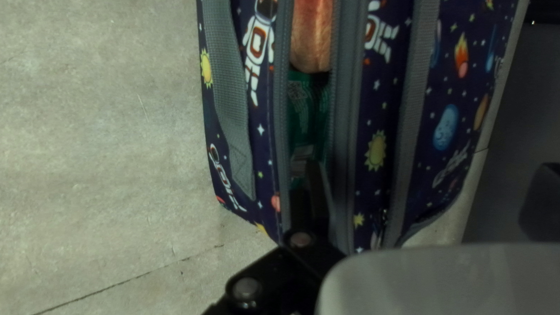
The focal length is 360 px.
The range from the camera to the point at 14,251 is 18.7 cm.
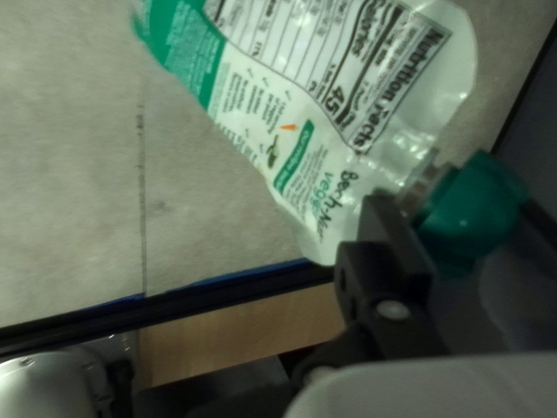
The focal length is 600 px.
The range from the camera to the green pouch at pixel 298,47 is 15.3 cm.
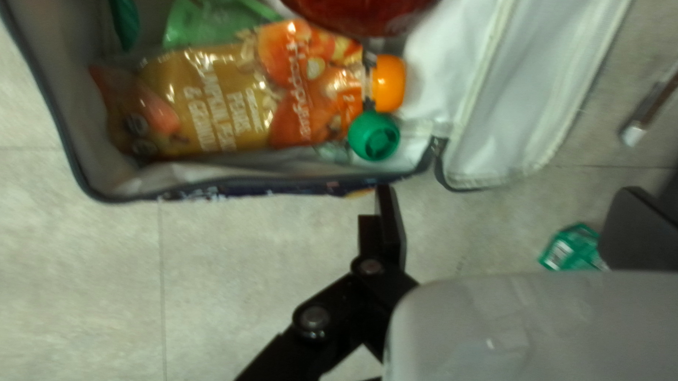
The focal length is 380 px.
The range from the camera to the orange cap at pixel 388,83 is 21.7 cm.
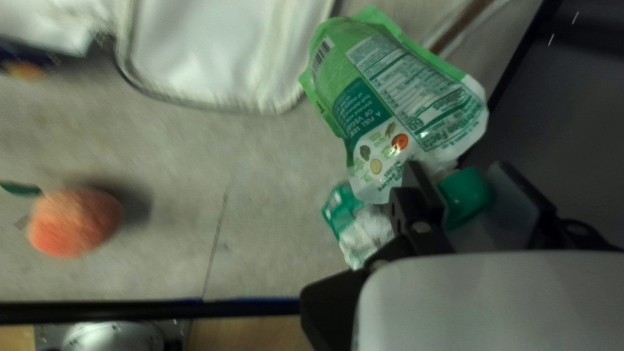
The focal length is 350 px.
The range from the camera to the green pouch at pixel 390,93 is 17.9 cm.
